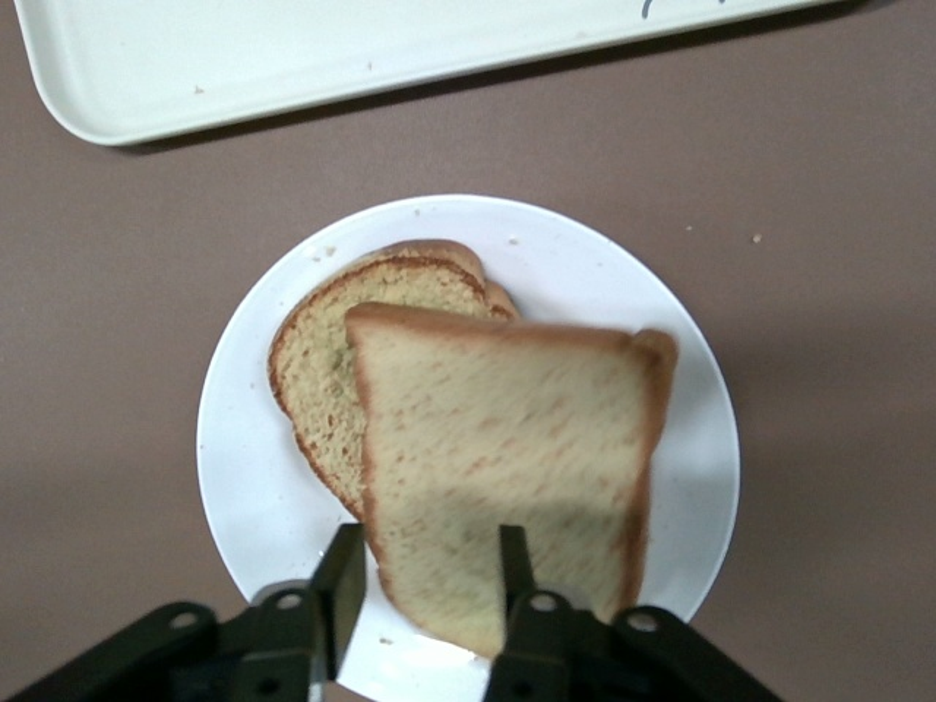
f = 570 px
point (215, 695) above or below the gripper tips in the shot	Below.
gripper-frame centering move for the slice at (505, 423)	2.2 centimetres to the right, 3.4 centimetres up.
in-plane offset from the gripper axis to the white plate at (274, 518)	7.9 centimetres to the left, 2.6 centimetres down.
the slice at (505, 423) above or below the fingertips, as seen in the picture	Above.
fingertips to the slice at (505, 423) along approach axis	2.5 centimetres.
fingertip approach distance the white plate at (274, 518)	9.2 centimetres.
